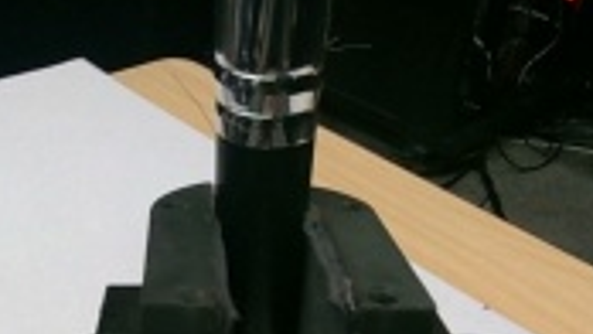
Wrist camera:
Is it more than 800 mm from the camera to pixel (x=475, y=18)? Yep
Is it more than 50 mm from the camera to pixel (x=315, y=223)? Yep
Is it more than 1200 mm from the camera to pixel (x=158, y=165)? Nope
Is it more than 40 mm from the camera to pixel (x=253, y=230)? Yep
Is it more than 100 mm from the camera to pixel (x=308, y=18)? Nope
